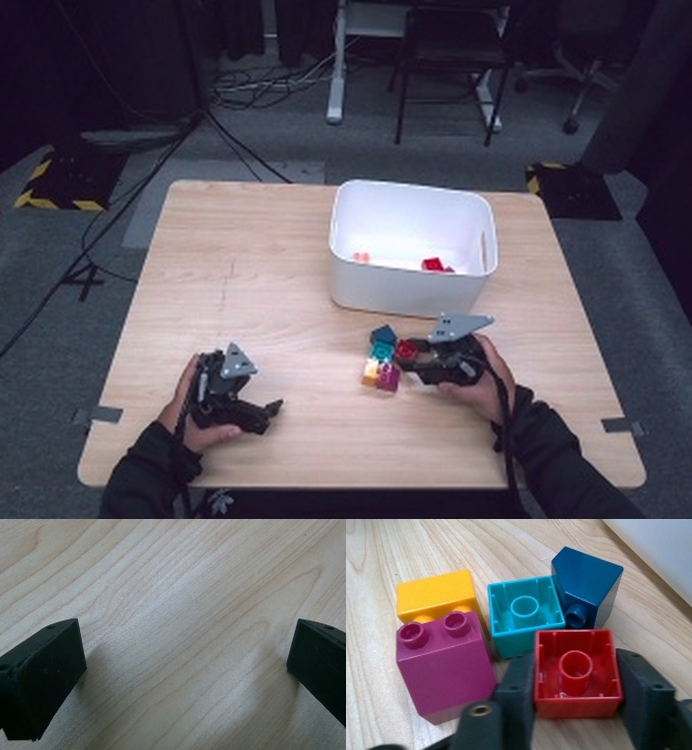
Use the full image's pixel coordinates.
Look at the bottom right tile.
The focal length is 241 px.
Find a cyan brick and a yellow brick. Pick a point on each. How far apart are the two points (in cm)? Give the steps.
Cyan brick: pixel (525, 613), depth ≈ 11.5 cm
Yellow brick: pixel (434, 594), depth ≈ 10.2 cm
Offset across the image ≈ 3.8 cm
Depth offset = 11.5 - 10.2 = 1.3 cm
Total distance = √(offset across the image² + depth offset²) = √(3.8² + 1.3²) = 4.0 cm
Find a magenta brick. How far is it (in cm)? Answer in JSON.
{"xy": [442, 671], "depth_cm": 8.8}
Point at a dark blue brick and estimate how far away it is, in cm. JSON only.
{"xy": [587, 582], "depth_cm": 10.4}
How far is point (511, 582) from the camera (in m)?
0.115
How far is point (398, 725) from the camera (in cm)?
10.3
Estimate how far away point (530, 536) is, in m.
0.175
